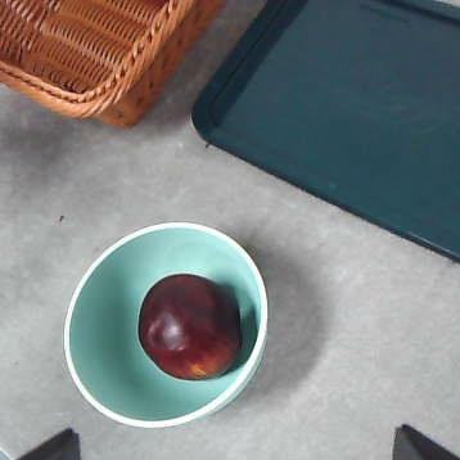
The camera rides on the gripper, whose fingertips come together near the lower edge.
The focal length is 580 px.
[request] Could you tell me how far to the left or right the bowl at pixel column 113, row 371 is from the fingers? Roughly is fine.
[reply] 3 inches left
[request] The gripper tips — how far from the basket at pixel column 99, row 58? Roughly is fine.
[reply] 17 inches
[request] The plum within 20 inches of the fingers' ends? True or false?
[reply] true
